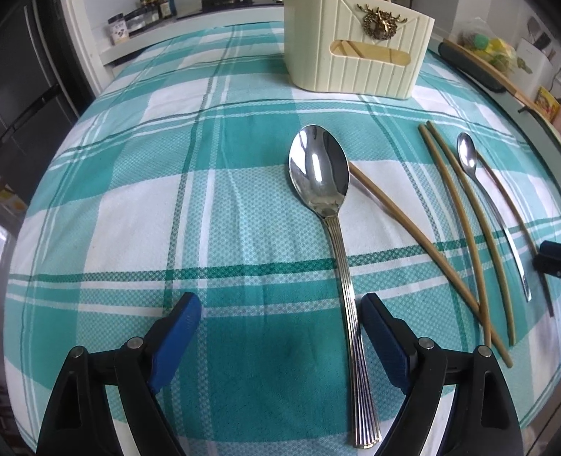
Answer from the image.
How far is it from the spot at pixel x=436, y=249 over to the ribbed spoon near x=327, y=197 (cm)?
=> 8.0 centimetres
Distance from the spot at pixel x=179, y=266 to the spot at pixel x=158, y=264 (cm)?
=> 1.5 centimetres
At what distance from the camera does the ribbed spoon near x=327, y=197 appear (cm)?
=> 14.0 centimetres
Find the distance between the spot at pixel x=436, y=249 and the camera. [cm]
=> 12.2 centimetres
Estimate how far from the lens the spot at pixel x=257, y=193 is. [cm]
=> 14.9 centimetres
Give the depth of the spot at pixel x=158, y=264 relative to the camera. [cm]
=> 12.4 centimetres
